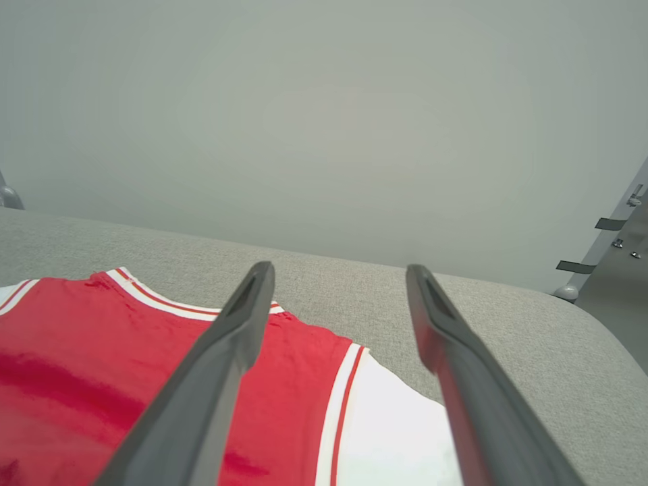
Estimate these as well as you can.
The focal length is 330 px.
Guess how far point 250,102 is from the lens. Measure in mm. 519 mm
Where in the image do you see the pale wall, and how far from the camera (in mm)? 302,122, 524 mm
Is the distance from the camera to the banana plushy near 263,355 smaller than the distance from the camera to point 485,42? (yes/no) Can't see any banana plushy
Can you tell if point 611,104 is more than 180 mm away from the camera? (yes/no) Yes
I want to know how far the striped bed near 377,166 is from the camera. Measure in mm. Striped bed not visible
